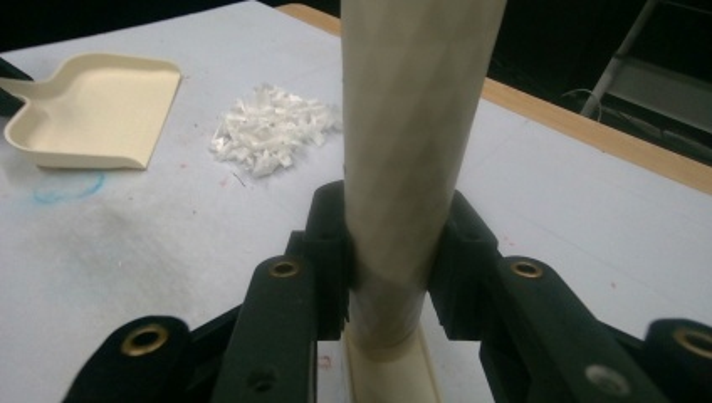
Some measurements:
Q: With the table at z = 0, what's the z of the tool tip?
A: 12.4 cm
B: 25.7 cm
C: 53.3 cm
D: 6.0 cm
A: A
